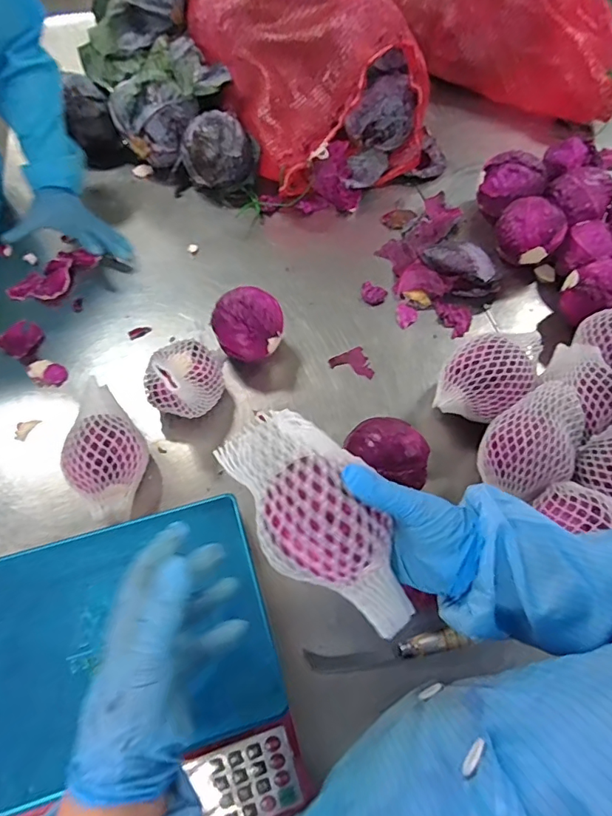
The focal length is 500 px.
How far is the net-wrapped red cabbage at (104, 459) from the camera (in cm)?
62.7
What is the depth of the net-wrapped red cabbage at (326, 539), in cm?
37.6
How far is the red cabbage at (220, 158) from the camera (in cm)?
92.7
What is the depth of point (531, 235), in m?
0.812
